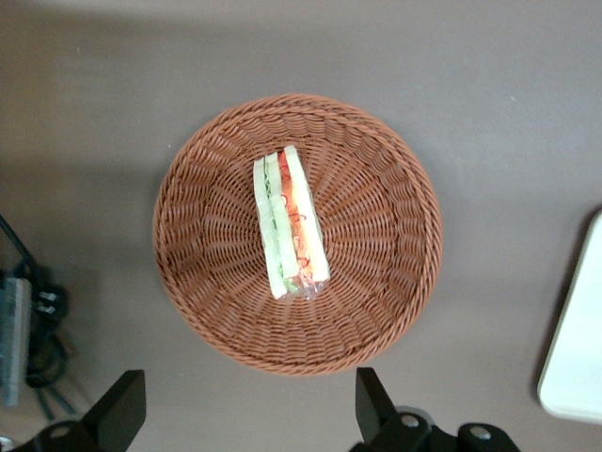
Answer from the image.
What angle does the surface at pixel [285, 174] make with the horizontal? 45°
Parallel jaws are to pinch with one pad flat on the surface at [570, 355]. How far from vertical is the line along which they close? 0°
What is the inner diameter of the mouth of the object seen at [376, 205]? 27.3 centimeters
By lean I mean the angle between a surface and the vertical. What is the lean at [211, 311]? 35°
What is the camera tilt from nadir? 12°
